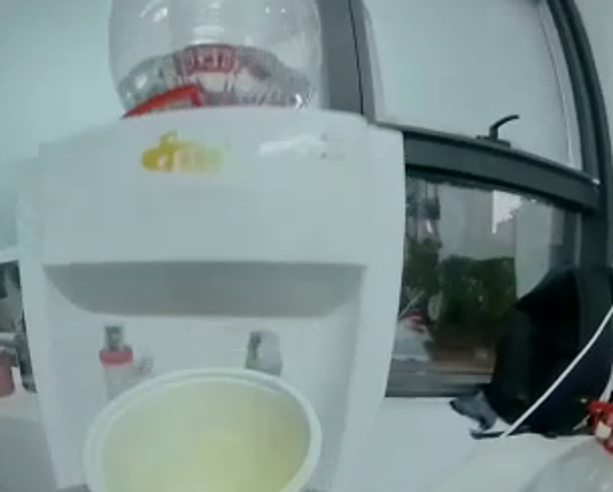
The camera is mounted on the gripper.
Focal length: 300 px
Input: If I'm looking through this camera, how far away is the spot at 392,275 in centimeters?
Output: Around 22 cm
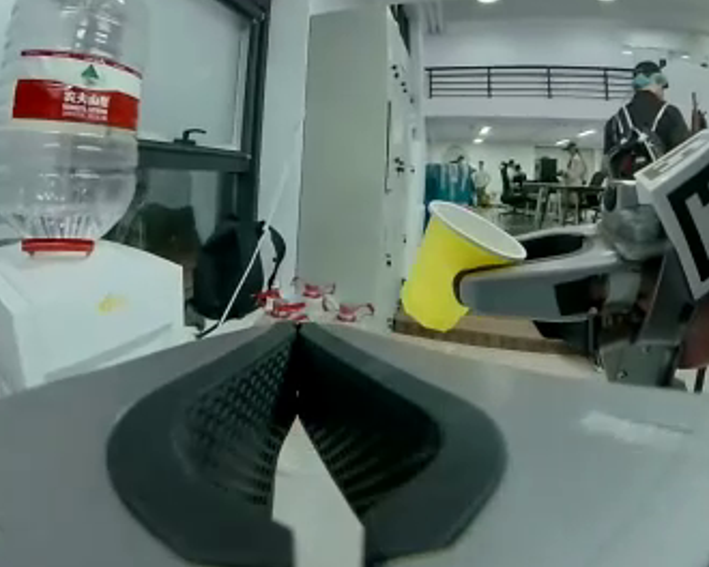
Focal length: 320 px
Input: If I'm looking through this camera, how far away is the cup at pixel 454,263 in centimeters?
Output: Around 21 cm
